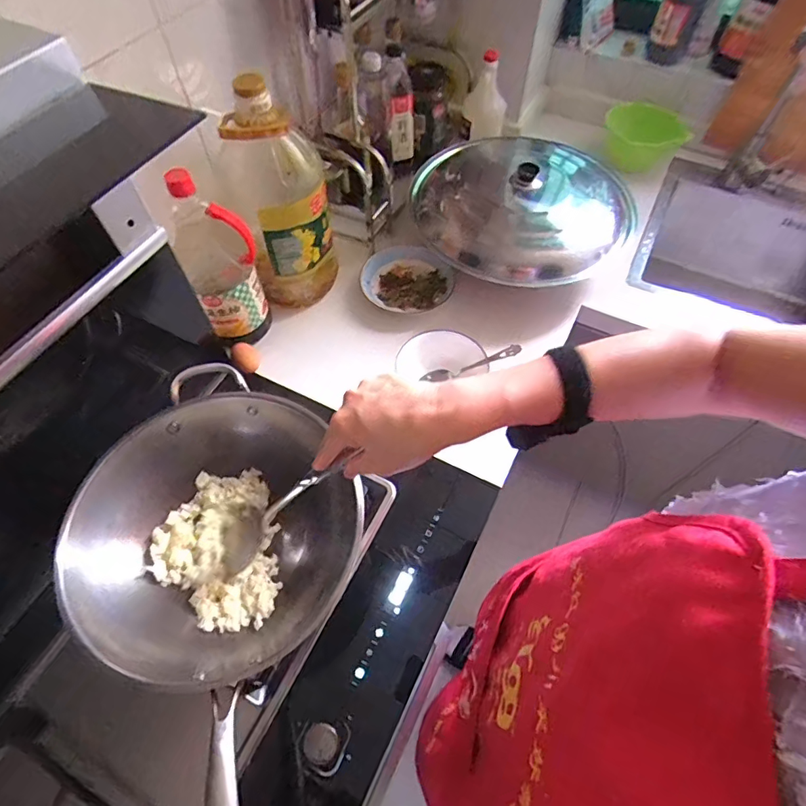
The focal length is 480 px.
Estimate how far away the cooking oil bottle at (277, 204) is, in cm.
74.6
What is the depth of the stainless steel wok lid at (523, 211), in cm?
88.0
